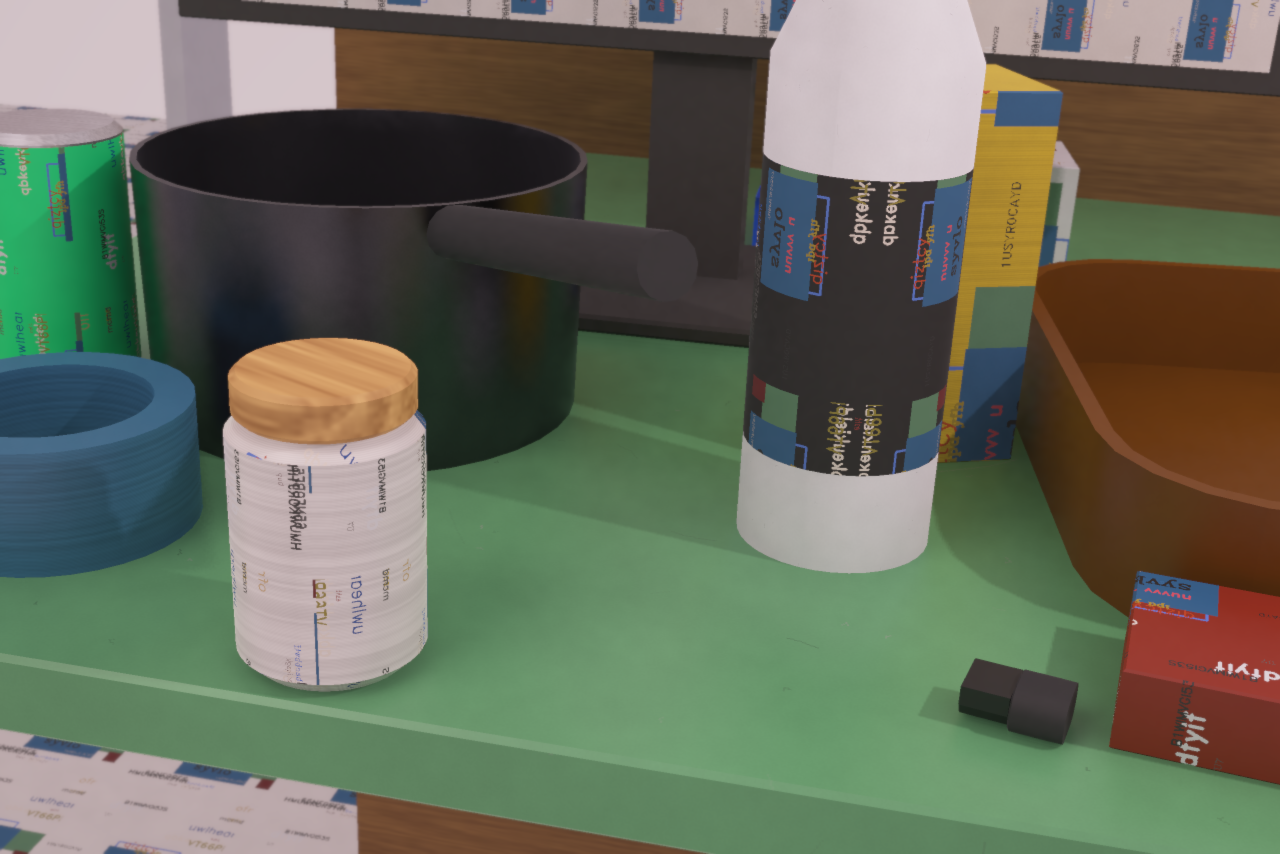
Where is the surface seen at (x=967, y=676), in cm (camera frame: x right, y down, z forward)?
(10.4, 7.9, 50.3)

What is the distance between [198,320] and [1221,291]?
504 mm

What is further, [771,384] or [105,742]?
[771,384]

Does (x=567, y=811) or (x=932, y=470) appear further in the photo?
(x=932, y=470)

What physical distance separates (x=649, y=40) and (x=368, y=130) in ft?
0.550

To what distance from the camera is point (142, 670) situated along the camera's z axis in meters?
0.511

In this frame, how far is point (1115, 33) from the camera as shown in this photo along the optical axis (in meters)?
0.815

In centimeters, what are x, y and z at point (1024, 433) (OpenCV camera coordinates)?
(17.6, 0.3, 72.2)

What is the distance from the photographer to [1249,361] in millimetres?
820

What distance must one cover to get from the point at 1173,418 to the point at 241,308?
43.3 cm

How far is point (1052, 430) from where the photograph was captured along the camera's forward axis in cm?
66.2

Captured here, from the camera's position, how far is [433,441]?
2.173 ft

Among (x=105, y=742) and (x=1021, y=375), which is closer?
(x=105, y=742)

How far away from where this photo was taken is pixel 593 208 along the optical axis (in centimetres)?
109.1

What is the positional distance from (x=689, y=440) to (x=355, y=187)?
23.1cm

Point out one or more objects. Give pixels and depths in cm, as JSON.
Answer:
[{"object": "can", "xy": [65, 235], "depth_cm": 69.3}, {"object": "monitor", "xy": [723, 85], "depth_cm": 87.2}]

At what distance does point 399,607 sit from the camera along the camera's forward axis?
1.639 ft

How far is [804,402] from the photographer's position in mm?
575
